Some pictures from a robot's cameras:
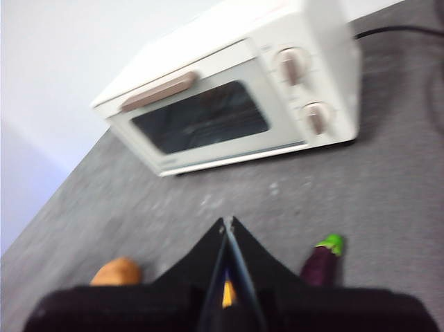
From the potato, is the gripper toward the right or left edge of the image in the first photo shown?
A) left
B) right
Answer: B)
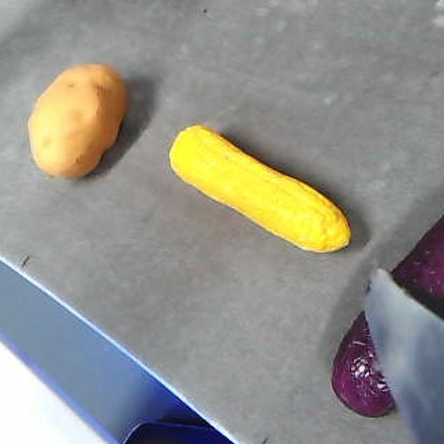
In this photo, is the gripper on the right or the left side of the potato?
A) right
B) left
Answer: A)
